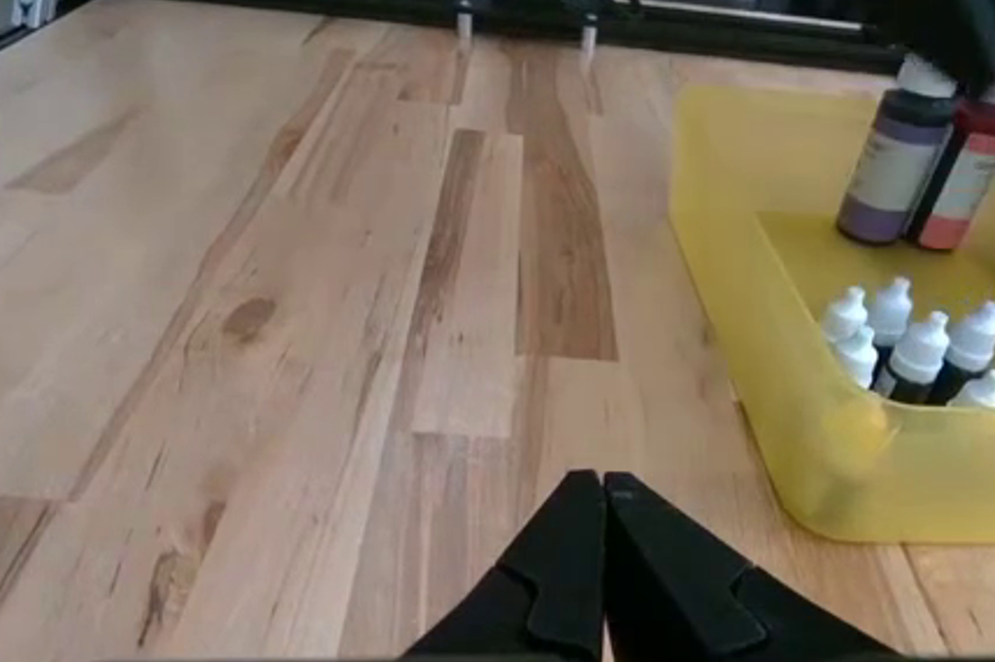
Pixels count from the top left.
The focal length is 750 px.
To center the gripper on the translucent yellow tray at pixel 891,472, go left or right? Return JSON.
Answer:
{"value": "right"}
The bottle at pixel 919,105 on the left side of the tool? Return JSON.
Answer:
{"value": false}
According to the camera on the gripper, do we move up or down to point at the bottle at pixel 919,105? Return JSON.
Answer:
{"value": "up"}
